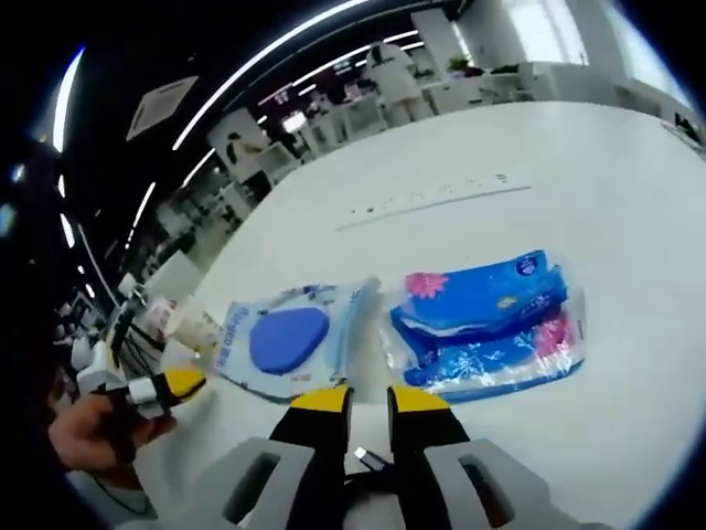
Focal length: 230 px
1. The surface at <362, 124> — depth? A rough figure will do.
~2.02 m.
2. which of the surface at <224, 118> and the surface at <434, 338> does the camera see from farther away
The surface at <224, 118>.
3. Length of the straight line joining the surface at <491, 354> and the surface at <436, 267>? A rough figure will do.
~0.10 m.
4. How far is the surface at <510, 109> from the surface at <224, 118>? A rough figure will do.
~4.80 m.
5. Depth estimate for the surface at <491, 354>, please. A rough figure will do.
~0.13 m.
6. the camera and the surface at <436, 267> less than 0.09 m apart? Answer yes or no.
No.
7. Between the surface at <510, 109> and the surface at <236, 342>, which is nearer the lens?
The surface at <236, 342>.
